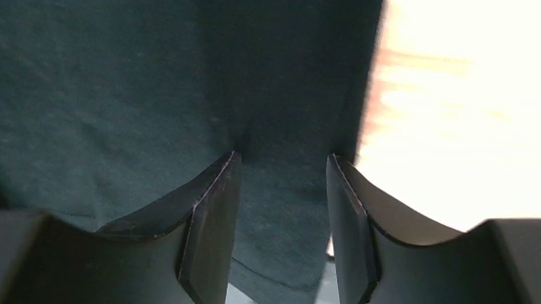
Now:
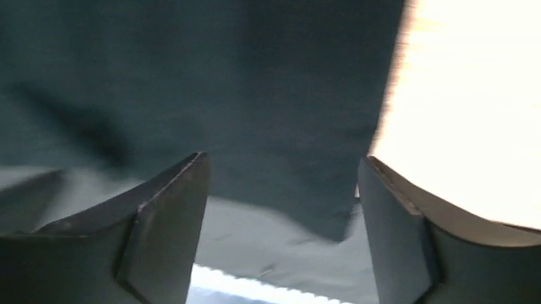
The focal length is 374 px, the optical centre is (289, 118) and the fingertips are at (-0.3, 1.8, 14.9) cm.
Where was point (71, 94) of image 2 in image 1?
out of view
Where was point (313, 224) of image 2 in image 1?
[276, 296]
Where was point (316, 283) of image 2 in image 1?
out of view
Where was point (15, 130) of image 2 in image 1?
out of view
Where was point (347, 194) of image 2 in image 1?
[317, 260]
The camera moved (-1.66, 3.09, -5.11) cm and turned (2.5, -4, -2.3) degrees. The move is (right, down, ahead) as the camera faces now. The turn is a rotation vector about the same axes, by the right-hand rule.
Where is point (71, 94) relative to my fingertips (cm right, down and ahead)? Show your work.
Same point in image 1: out of view, so can't triangulate
Depth ≈ 24.6 cm
Right of the camera = (x - centre x) × depth / focal length = (71 - 289) × 24.6 / 374 = -14.3 cm
Down from the camera = (y - centre y) × depth / focal length = (94 - 118) × 24.6 / 374 = -1.6 cm
Offset = (right, down, depth) - fingertips = (-14.3, -1.6, 24.6) - (-0.3, 1.8, 14.9) = (-14.0, -3.4, 9.7) cm
If I closed now, would that point be between the fingertips? no
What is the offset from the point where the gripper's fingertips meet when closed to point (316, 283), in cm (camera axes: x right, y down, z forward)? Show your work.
Same point in image 1: out of view, so can't triangulate
Depth ≈ 28.2 cm
Right of the camera = (x - centre x) × depth / focal length = (316 - 289) × 28.2 / 374 = 2.0 cm
Down from the camera = (y - centre y) × depth / focal length = (283 - 118) × 28.2 / 374 = 12.4 cm
Offset = (right, down, depth) - fingertips = (2.0, 12.4, 28.2) - (-0.3, 1.8, 14.9) = (2.3, 10.6, 13.3) cm
If I closed now, would that point be between the fingertips? no
